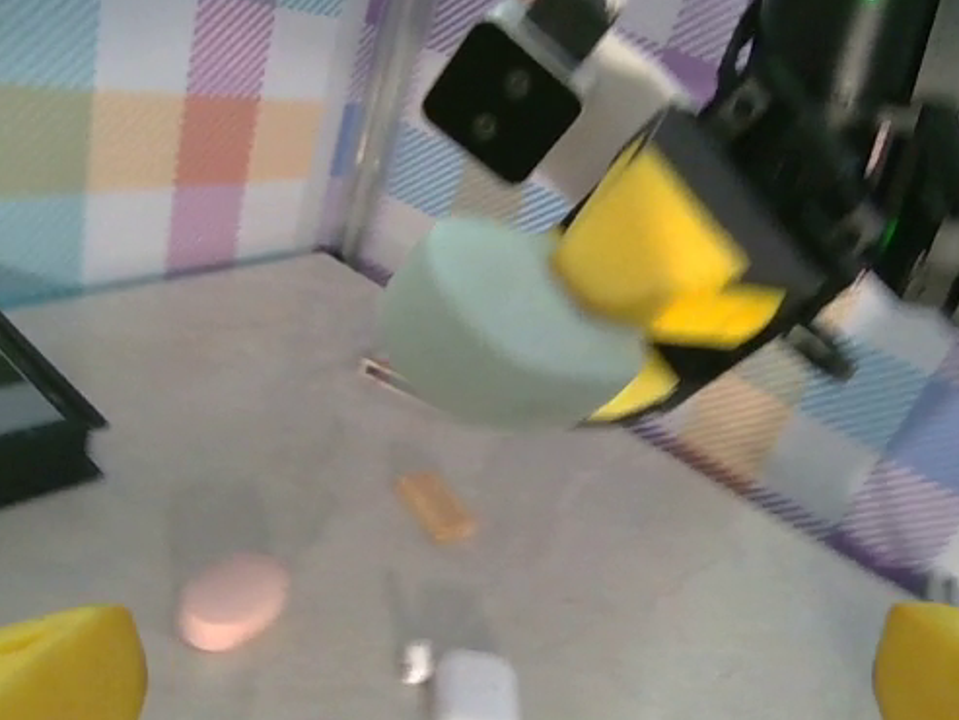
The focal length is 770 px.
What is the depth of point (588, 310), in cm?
15.7
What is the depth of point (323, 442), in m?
0.582
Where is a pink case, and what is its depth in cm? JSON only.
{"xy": [236, 602], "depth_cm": 39.5}
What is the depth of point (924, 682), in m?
0.077
